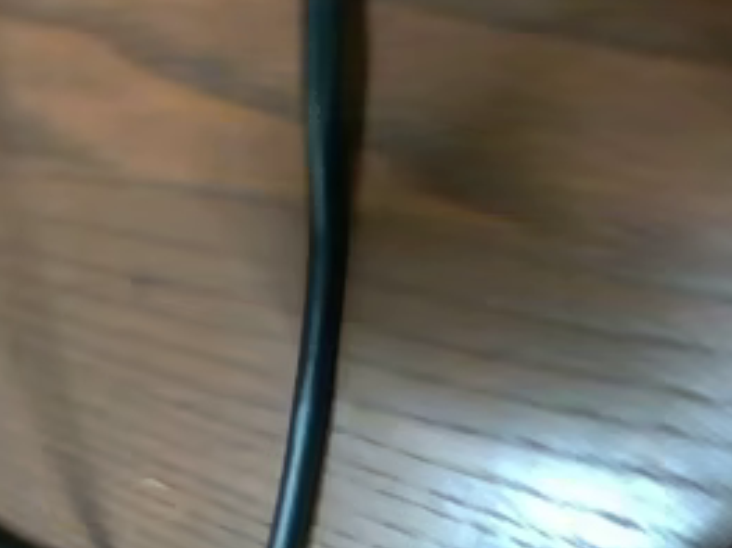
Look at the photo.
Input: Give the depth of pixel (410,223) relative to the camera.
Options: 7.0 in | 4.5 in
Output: 4.5 in
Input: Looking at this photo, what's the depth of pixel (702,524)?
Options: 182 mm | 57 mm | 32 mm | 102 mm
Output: 102 mm
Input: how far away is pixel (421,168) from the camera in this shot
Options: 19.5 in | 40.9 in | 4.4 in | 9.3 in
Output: 4.4 in
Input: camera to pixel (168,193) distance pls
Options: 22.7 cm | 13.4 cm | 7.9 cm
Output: 13.4 cm
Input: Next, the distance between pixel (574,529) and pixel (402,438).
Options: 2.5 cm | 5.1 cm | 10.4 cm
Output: 2.5 cm
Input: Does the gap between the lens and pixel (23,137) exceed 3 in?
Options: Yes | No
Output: Yes
